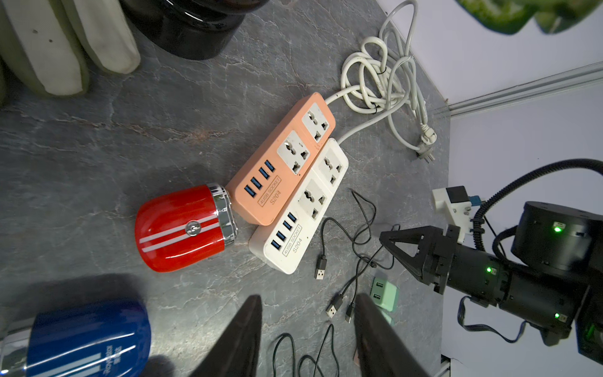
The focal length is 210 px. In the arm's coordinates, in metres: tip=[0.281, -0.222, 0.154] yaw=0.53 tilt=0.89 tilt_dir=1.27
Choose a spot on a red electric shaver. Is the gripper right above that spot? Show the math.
Red electric shaver: pixel (182, 228)
Spot straight below the gripper: (216, 258)
Error right in the image ≈ -0.027 m
Error up in the image ≈ 0.026 m
Image right, in the arm's axes = (cos(yaw), sin(yaw)) = (cos(0.53), sin(0.53)) = (0.863, 0.506)
Image up, in the arm's axes = (-sin(yaw), cos(yaw)) = (-0.506, 0.863)
Move = error right × image right + error up × image up = -0.027 × (0.863, 0.506) + 0.026 × (-0.506, 0.863) = (-0.036, 0.009) m
New position = tip + move = (0.281, -0.222) + (-0.036, 0.009) = (0.245, -0.213) m
Distance to move = √((-0.036)² + 0.009²) = 0.037 m
Lined up (within 0.02 m)? 0.037 ≥ 0.02, so no
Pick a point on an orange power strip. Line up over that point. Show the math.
Orange power strip: pixel (286, 156)
Spot straight below the gripper: (216, 258)
Error right in the image ≈ 0.067 m
Error up in the image ≈ 0.089 m
Image right, in the arm's axes = (cos(yaw), sin(yaw)) = (cos(0.53), sin(0.53)) = (0.863, 0.506)
Image up, in the arm's axes = (-sin(yaw), cos(yaw)) = (-0.506, 0.863)
Move = error right × image right + error up × image up = 0.067 × (0.863, 0.506) + 0.089 × (-0.506, 0.863) = (0.013, 0.111) m
New position = tip + move = (0.281, -0.222) + (0.013, 0.111) = (0.294, -0.111) m
Distance to move = √(0.013² + 0.111²) = 0.112 m
Lined up before the move (within 0.02 m)? 0.112 ≥ 0.02, so no
